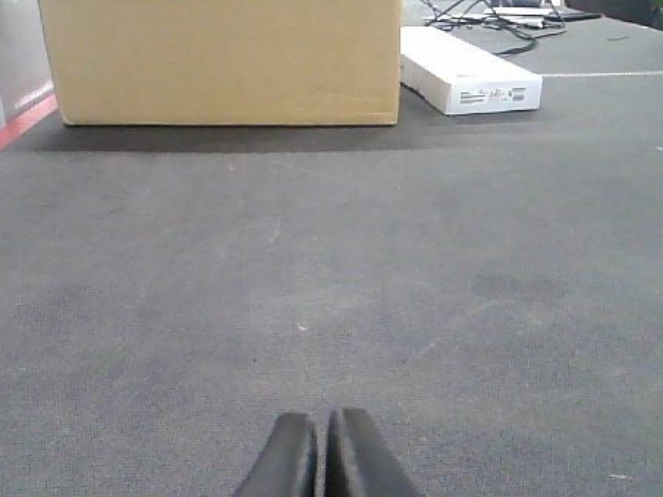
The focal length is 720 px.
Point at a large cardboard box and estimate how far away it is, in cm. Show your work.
Pixel: (157, 40)
Edge pixels: (46, 41), (398, 41)
Apparent span = 398 - 46 = 352 px
Real span ≈ 44.5 cm
Depth = focal length × real span / apparent span = 720 × 44.5 / 352 = 91.0 cm
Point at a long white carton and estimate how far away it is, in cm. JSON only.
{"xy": [464, 79], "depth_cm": 102.6}
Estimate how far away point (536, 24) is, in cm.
187.5
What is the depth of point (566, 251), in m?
0.591
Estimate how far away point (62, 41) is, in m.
0.925
